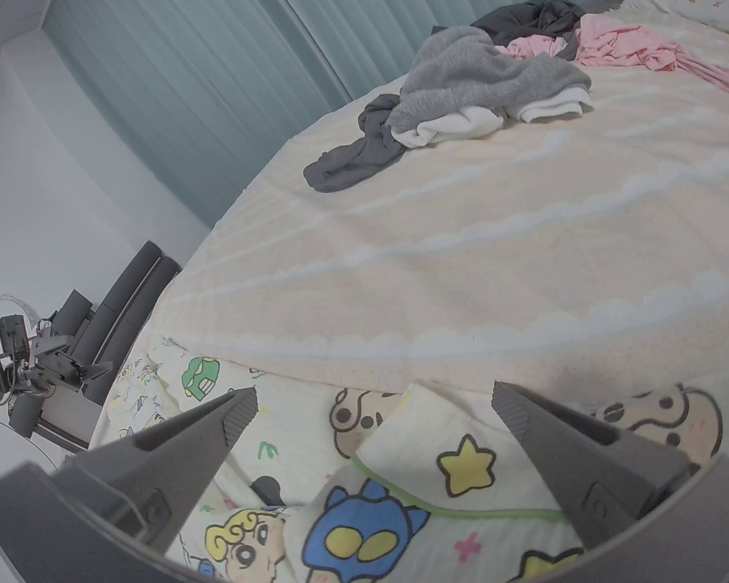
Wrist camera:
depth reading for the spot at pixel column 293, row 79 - 41.2in.
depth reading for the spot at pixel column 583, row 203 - 4.5in.
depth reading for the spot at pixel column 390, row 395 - 4.7in.
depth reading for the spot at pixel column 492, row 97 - 7.0in.
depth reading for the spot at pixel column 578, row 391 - 3.0in.
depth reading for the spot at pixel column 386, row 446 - 4.1in.
